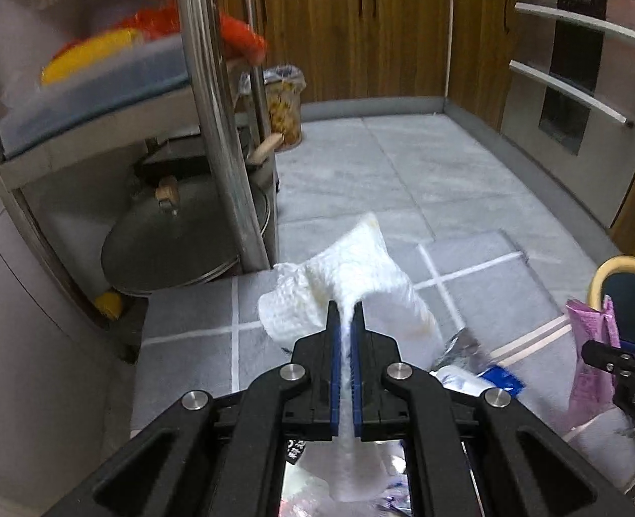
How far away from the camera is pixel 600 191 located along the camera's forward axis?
0.543 metres

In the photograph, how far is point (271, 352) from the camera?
319mm

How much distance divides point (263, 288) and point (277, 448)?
1.074 ft

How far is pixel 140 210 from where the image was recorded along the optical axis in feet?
1.793

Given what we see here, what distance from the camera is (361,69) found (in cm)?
119.7

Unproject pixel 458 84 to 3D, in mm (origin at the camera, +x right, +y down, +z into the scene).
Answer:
(639, -794, 1161)

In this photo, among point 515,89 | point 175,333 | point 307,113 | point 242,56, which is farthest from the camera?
point 307,113

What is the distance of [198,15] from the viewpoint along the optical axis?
19.4 centimetres

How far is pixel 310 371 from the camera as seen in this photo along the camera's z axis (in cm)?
8.2

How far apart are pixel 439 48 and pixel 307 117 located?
719 mm

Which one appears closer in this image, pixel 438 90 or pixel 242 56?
pixel 242 56

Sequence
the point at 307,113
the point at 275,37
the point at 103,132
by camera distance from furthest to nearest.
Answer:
the point at 307,113, the point at 275,37, the point at 103,132

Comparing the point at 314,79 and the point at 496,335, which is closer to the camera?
the point at 496,335

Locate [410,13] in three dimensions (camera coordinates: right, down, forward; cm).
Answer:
(38.8, -106.6, 100.6)

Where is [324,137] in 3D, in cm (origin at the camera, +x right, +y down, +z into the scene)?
(2.3, -50.5, 123.5)

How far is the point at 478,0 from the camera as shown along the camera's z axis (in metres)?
0.773

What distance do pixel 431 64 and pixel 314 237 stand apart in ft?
3.542

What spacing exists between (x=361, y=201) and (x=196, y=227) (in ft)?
1.749

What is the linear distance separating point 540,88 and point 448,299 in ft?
2.749

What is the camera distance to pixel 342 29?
1058 millimetres

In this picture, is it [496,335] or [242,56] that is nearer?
[496,335]

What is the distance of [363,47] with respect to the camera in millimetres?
1125

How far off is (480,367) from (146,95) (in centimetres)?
41.1
